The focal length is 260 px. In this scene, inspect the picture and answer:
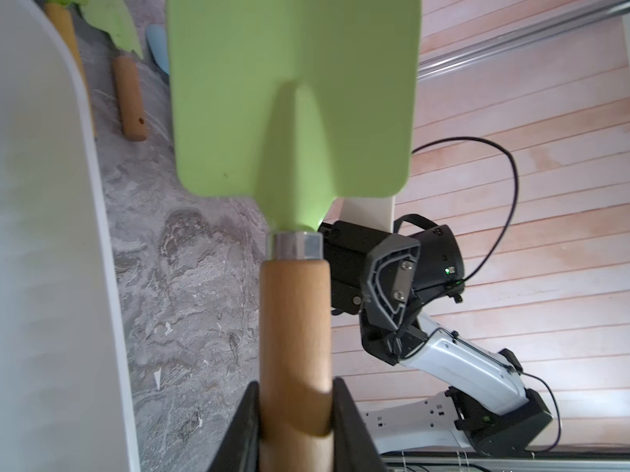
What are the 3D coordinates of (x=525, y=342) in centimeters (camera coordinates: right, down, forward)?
(54.7, 26.2, 71.9)

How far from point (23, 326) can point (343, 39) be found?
0.24 metres

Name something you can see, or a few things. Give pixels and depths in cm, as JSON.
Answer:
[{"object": "green shovel", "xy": [292, 102], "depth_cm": 7.2}]

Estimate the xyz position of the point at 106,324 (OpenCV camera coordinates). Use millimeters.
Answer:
(-135, 54, 163)

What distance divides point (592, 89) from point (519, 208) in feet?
0.98

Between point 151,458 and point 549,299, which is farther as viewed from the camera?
point 549,299

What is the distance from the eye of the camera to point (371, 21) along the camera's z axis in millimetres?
73

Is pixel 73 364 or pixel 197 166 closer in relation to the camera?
pixel 197 166

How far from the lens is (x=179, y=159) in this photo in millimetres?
71

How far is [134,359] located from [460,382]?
383 millimetres

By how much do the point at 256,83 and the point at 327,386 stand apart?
0.263 feet

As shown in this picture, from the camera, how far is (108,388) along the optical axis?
0.16 meters

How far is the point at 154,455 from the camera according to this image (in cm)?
24.8

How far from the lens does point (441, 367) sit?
335mm

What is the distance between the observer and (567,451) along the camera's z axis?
68.6 cm

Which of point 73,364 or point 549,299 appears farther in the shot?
point 549,299

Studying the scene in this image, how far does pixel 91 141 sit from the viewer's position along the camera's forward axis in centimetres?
17.0

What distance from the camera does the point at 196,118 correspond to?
0.07m
